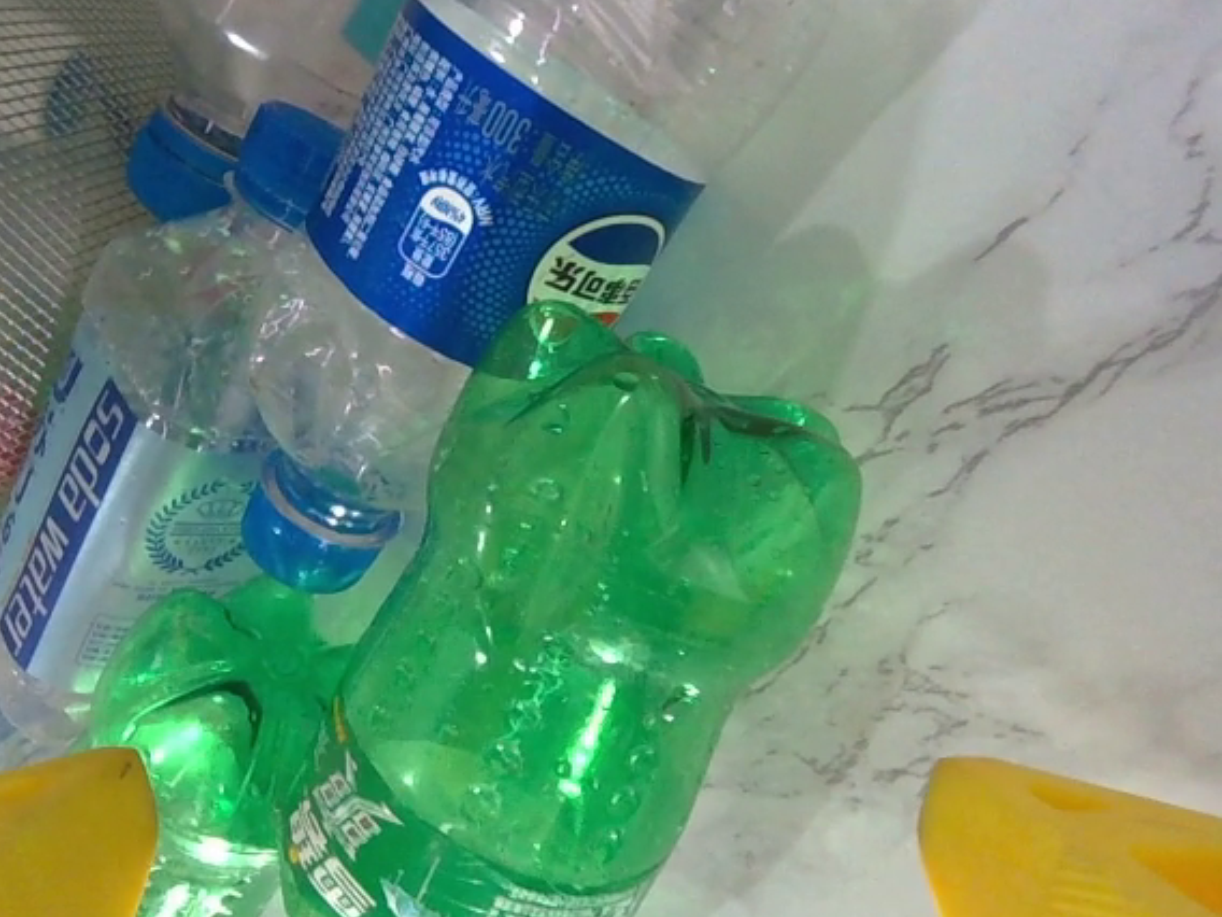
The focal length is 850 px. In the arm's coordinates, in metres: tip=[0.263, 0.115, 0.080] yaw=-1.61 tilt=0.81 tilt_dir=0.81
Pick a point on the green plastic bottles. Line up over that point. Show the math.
Green plastic bottles: pixel (577, 638)
Spot straight below the gripper: (644, 758)
Offset right in the image ≈ -0.006 m
Offset up in the image ≈ 0.016 m
Image right, in the arm's axes = (cos(yaw), sin(yaw)) = (cos(-1.61), sin(-1.61)) = (-0.039, -0.999)
Image up, in the arm's axes = (-sin(yaw), cos(yaw)) = (0.999, -0.039)
Move = offset right × image right + offset up × image up = -0.006 × (-0.039, -0.999) + 0.016 × (0.999, -0.039) = (0.016, 0.005) m
New position = tip + move = (0.263, 0.115) + (0.016, 0.005) = (0.279, 0.120) m
Length of the move = √(0.016² + 0.005²) = 0.017 m
Lined up to begin with (within 0.02 m)? 0.017 < 0.02, so yes
